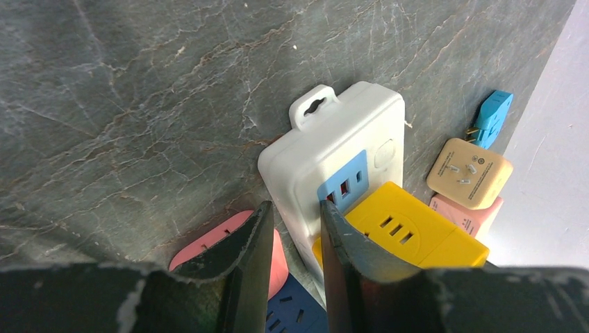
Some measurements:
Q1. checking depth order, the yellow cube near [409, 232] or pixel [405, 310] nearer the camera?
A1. Weighing the yellow cube near [409, 232] against pixel [405, 310] for camera distance, the nearer is pixel [405, 310].

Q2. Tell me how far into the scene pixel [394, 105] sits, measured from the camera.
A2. Pixel [394, 105] sits 5.8 in from the camera.

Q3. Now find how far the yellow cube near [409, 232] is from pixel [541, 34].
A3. A string stretched from pixel [541, 34] to the yellow cube near [409, 232] would measure 14.3 in.

